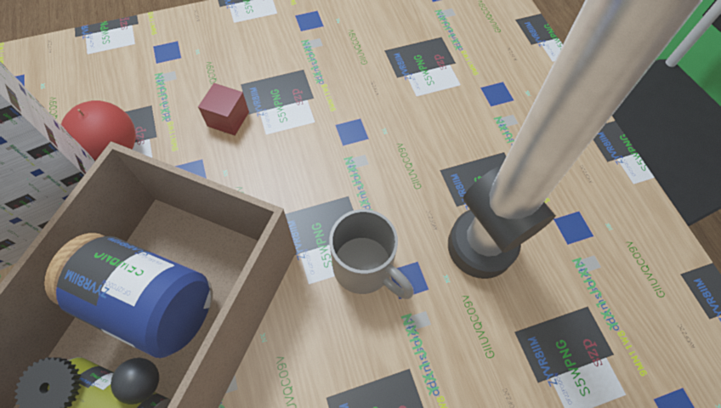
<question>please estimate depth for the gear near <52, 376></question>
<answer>Looks like 16.1 inches.</answer>
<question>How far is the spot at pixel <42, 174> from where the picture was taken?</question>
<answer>Approximately 18.1 inches.</answer>
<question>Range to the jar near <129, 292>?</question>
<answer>That's 14.9 inches.</answer>
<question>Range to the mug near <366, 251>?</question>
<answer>It's roughly 21.9 inches from the lens.</answer>
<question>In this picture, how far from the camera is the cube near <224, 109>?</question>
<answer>Around 23.5 inches.</answer>
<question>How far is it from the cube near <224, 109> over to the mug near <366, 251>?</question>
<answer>That's roughly 10.2 inches.</answer>
